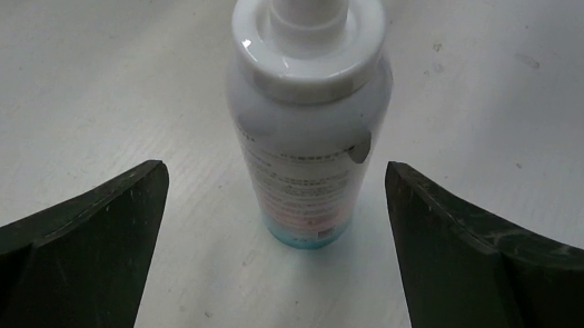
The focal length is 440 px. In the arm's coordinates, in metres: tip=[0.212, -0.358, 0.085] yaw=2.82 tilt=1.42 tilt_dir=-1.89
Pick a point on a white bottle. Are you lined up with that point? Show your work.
White bottle: at (309, 77)
Going straight down, the gripper lands at: (274, 172)
Offset right in the image ≈ 0.010 m
Offset up in the image ≈ -0.008 m (as if seen from straight overhead; perspective puts the point's pixel above the landing spot)
Image right, in the arm's axes = (cos(yaw), sin(yaw)) = (cos(2.82), sin(2.82)) = (-0.949, 0.316)
Image up, in the arm's axes = (-sin(yaw), cos(yaw)) = (-0.316, -0.949)
Move = offset right × image right + offset up × image up = 0.010 × (-0.949, 0.316) + (-0.008) × (-0.316, -0.949) = (-0.007, 0.011) m
New position = tip + move = (0.212, -0.358) + (-0.007, 0.011) = (0.205, -0.347) m
Length of the move = √((-0.007)² + 0.011²) = 0.013 m
Lined up (within 0.02 m)? 0.013 < 0.02, so yes
